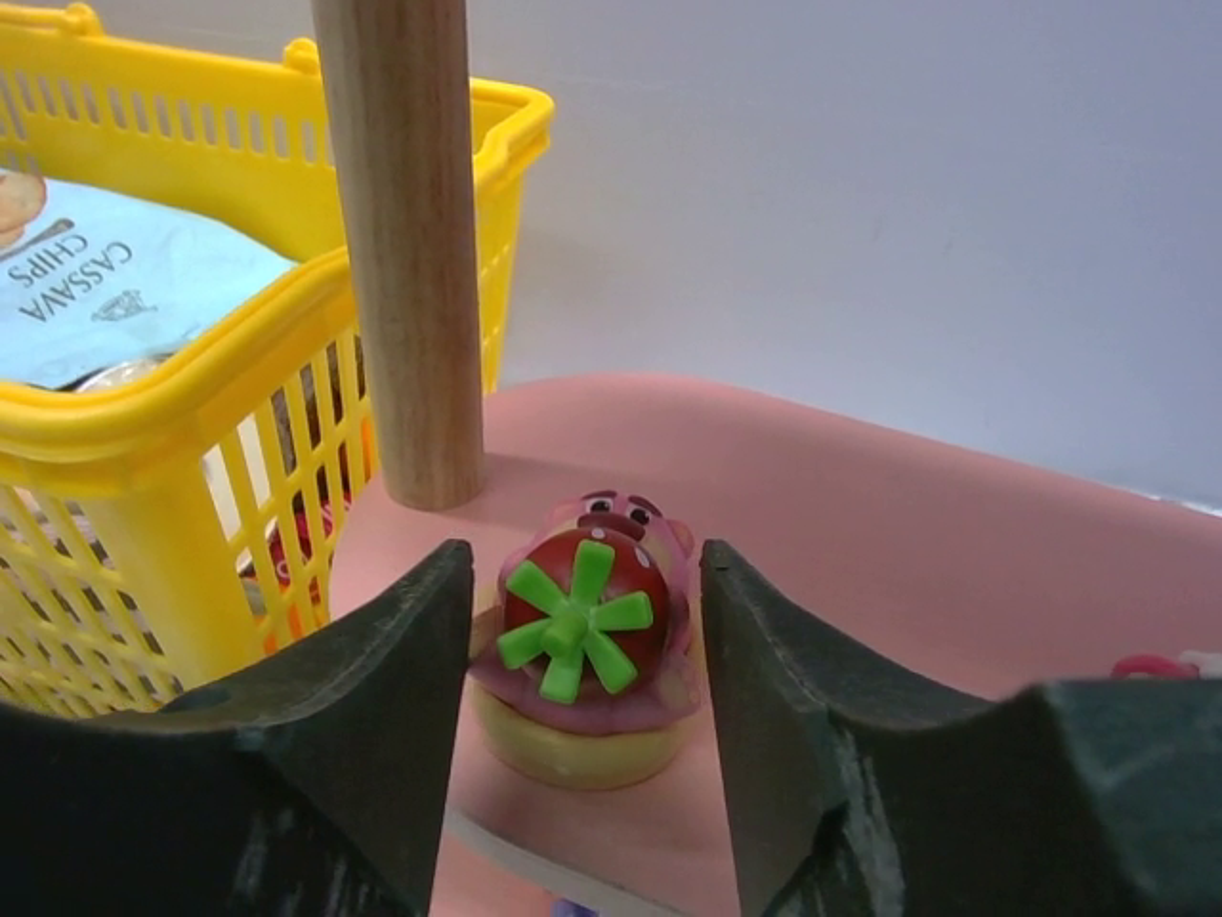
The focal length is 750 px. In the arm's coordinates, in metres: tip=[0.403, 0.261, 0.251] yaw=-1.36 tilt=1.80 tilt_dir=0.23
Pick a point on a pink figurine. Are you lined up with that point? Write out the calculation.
Pink figurine: pixel (583, 639)
Where the gripper would land if it went straight down: (585, 561)
Offset right in the picture ≈ 0.000 m
Offset up in the picture ≈ -0.025 m
Picture right, in the arm's axes = (cos(yaw), sin(yaw)) = (cos(-1.36), sin(-1.36)) = (0.209, -0.978)
Picture up, in the arm's axes = (-sin(yaw), cos(yaw)) = (0.978, 0.209)
Move = offset right × picture right + offset up × picture up = 0.000 × (0.209, -0.978) + (-0.025) × (0.978, 0.209) = (-0.024, -0.005) m
New position = tip + move = (0.403, 0.261) + (-0.024, -0.005) = (0.379, 0.256) m
Length of the move = √((-0.024)² + (-0.005)²) = 0.025 m
Lined up (within 0.02 m)? 0.025 ≥ 0.02, so no
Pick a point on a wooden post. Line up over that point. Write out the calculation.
Wooden post: pixel (401, 247)
Where the gripper would land if it went straight down: (585, 561)
Offset right in the picture ≈ -0.045 m
Offset up in the picture ≈ 0.054 m
Picture right, in the arm's axes = (cos(yaw), sin(yaw)) = (cos(-1.36), sin(-1.36)) = (0.209, -0.978)
Picture up, in the arm's axes = (-sin(yaw), cos(yaw)) = (0.978, 0.209)
Move = offset right × picture right + offset up × picture up = -0.045 × (0.209, -0.978) + 0.054 × (0.978, 0.209) = (0.043, 0.055) m
New position = tip + move = (0.403, 0.261) + (0.043, 0.055) = (0.446, 0.316) m
Length of the move = √(0.043² + 0.055²) = 0.070 m
Lined up before moving (within 0.02 m)? 0.070 ≥ 0.02, so no
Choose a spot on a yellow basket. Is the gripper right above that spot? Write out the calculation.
Yellow basket: pixel (212, 442)
Where the gripper would land if it went straight down: (585, 561)
Offset right in the picture ≈ -0.097 m
Offset up in the picture ≈ 0.049 m
Picture right, in the arm's axes = (cos(yaw), sin(yaw)) = (cos(-1.36), sin(-1.36)) = (0.209, -0.978)
Picture up, in the arm's axes = (-sin(yaw), cos(yaw)) = (0.978, 0.209)
Move = offset right × picture right + offset up × picture up = -0.097 × (0.209, -0.978) + 0.049 × (0.978, 0.209) = (0.028, 0.105) m
New position = tip + move = (0.403, 0.261) + (0.028, 0.105) = (0.431, 0.366) m
Length of the move = √(0.028² + 0.105²) = 0.109 m
Lined up (within 0.02 m)? 0.109 ≥ 0.02, so no
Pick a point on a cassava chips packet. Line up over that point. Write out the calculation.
Cassava chips packet: pixel (96, 289)
Where the gripper would land if it went straight down: (585, 561)
Offset right in the picture ≈ -0.266 m
Offset up in the picture ≈ 0.269 m
Picture right, in the arm's axes = (cos(yaw), sin(yaw)) = (cos(-1.36), sin(-1.36)) = (0.209, -0.978)
Picture up, in the arm's axes = (-sin(yaw), cos(yaw)) = (0.978, 0.209)
Move = offset right × picture right + offset up × picture up = -0.266 × (0.209, -0.978) + 0.269 × (0.978, 0.209) = (0.207, 0.316) m
New position = tip + move = (0.403, 0.261) + (0.207, 0.316) = (0.610, 0.577) m
Length of the move = √(0.207² + 0.316²) = 0.378 m
Lined up before moving (within 0.02 m)? 0.378 ≥ 0.02, so no
